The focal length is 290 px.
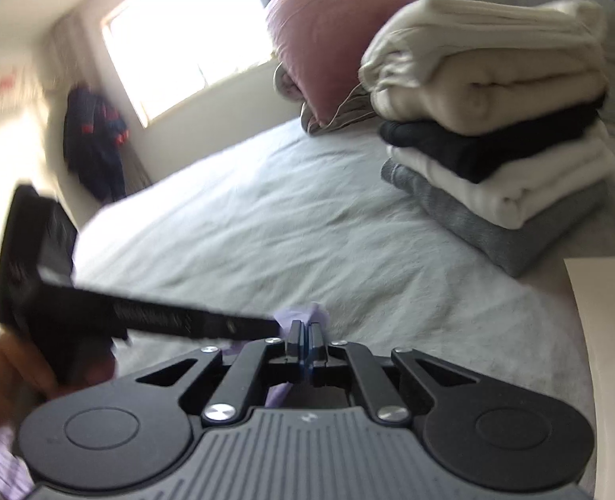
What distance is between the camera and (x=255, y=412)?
0.173 ft

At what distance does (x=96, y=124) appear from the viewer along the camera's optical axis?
6.337 ft

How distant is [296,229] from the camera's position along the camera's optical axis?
366 millimetres

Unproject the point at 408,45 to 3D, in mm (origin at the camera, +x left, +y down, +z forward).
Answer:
(-56, -115, 129)

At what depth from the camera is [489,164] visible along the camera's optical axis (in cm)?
16.7

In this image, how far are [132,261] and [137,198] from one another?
3.986 feet

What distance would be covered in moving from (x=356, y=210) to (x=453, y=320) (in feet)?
0.67

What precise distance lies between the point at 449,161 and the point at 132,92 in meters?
3.07

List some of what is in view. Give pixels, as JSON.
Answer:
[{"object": "lilac garment", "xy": [316, 312]}]

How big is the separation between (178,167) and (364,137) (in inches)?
94.61

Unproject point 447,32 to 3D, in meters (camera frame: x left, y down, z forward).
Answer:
(-0.074, -0.115, 0.111)

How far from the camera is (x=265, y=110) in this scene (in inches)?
90.20

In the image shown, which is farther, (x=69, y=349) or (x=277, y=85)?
(x=277, y=85)

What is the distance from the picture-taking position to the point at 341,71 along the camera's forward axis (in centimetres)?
59.4

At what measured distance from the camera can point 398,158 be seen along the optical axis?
28.1 cm

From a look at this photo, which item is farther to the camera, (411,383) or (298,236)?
(298,236)

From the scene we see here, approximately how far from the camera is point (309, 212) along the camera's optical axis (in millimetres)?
391
